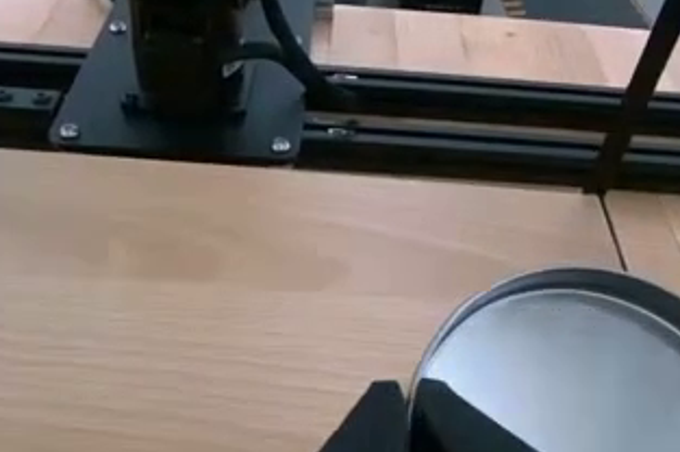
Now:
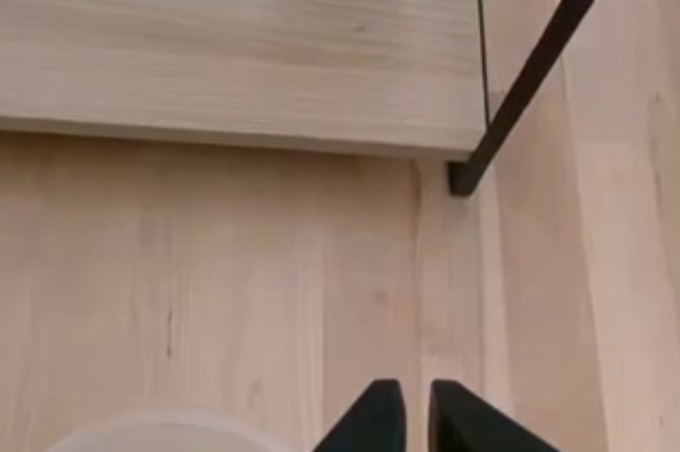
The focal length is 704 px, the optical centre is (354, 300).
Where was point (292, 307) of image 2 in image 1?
out of view
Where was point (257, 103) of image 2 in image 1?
out of view
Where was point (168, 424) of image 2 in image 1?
out of view
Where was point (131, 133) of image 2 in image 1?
out of view
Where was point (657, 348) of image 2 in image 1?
out of view
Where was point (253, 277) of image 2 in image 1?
out of view
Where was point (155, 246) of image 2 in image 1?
out of view
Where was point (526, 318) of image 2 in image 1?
out of view
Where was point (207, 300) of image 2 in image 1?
out of view
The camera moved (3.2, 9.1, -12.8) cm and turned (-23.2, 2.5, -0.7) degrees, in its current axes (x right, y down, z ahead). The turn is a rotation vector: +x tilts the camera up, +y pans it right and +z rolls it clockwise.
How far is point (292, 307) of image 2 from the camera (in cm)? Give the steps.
Same point in image 1: out of view, so can't triangulate
Depth ≈ 35.1 cm
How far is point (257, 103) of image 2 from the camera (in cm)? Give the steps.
Same point in image 1: out of view, so can't triangulate
Depth ≈ 33.6 cm
